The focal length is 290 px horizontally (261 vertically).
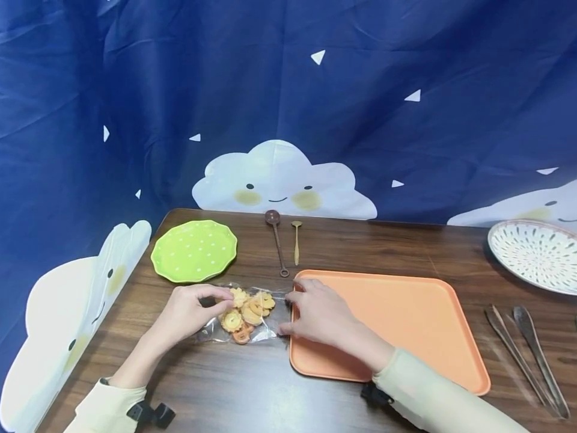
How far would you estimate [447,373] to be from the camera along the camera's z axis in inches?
18.14

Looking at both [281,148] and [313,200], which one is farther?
[313,200]

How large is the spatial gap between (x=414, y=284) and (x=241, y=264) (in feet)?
1.163

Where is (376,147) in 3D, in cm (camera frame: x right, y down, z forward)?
(16.9, -14.8, 57.4)

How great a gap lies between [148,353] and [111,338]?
0.584 ft

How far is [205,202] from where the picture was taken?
2.502 ft

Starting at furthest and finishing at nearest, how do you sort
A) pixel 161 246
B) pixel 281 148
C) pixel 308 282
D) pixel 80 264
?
pixel 161 246 > pixel 281 148 > pixel 308 282 > pixel 80 264

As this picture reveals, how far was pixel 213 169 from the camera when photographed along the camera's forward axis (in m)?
0.668

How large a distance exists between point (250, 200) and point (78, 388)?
0.524 m

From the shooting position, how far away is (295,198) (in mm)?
713

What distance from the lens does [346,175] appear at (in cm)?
63.7

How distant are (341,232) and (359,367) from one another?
0.337 meters

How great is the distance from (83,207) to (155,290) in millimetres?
290

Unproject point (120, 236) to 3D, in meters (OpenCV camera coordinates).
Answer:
(-0.324, 0.043, 0.526)

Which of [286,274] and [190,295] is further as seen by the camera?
[286,274]

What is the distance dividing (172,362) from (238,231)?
34.5cm

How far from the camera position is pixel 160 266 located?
0.629 m

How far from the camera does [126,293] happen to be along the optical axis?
60.6 cm

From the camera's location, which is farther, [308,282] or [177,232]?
[177,232]

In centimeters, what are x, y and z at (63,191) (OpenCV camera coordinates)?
(-28.9, -3.5, 34.4)

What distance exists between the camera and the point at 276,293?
58.9 centimetres

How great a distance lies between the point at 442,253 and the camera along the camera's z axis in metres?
0.684

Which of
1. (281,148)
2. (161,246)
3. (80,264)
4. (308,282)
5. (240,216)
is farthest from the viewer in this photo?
(240,216)
